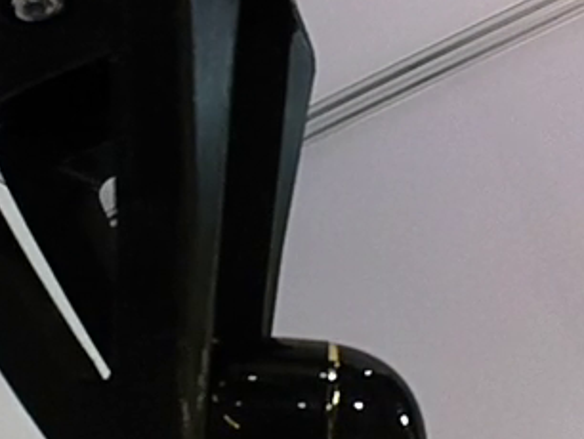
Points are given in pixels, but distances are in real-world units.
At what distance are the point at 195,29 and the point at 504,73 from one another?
69.9 cm

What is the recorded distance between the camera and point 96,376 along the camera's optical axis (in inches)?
3.00

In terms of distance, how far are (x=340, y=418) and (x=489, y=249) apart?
1.954ft

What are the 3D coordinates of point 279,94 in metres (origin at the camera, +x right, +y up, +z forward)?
(-0.002, 0.021, 0.109)

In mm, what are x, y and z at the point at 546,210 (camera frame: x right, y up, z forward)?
(257, 8, 626)

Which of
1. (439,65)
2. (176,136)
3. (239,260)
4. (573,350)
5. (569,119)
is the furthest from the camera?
(439,65)

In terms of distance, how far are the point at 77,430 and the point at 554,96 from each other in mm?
687

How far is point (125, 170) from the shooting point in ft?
0.23

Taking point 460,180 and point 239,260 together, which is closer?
point 239,260

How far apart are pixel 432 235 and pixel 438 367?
14.0 centimetres

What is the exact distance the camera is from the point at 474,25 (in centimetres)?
71.2

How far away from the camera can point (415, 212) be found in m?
0.69

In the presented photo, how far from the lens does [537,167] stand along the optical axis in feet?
2.12

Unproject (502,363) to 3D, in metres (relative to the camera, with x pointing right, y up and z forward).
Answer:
(0.201, -0.137, 0.590)

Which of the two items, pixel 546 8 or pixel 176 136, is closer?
pixel 176 136

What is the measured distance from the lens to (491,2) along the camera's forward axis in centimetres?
68.7

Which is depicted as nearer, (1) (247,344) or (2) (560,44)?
(1) (247,344)

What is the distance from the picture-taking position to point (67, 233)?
112mm

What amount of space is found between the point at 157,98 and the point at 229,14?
1.5cm

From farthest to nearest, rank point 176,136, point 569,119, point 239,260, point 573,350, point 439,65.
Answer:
point 439,65, point 569,119, point 573,350, point 239,260, point 176,136

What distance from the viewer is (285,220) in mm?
110

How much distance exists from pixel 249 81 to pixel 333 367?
2.07 inches

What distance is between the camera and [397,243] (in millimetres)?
690
